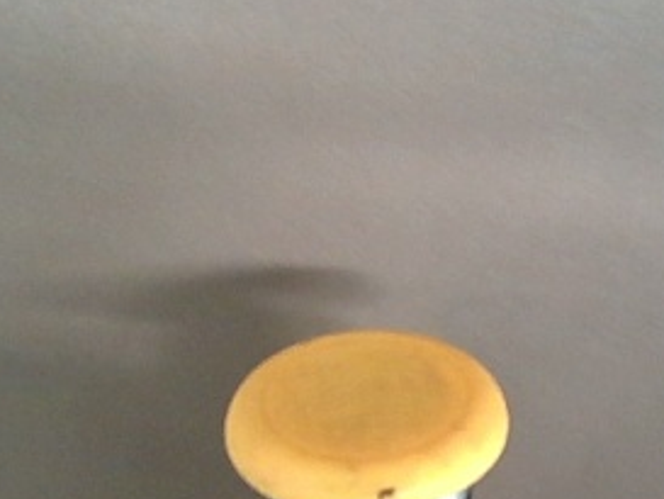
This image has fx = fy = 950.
* **the button at (x=366, y=412) or point (x=589, y=422) farther away:** point (x=589, y=422)
* **sensor-to-point (x=390, y=286) distance (millimeters):** 172
* **spatial distance point (x=589, y=422) to the button at (x=366, y=412) (millimeters):** 77
* **point (x=300, y=312) z distance from camera (millimeters):** 174
* **point (x=69, y=239) camera depth (millimeters):** 169
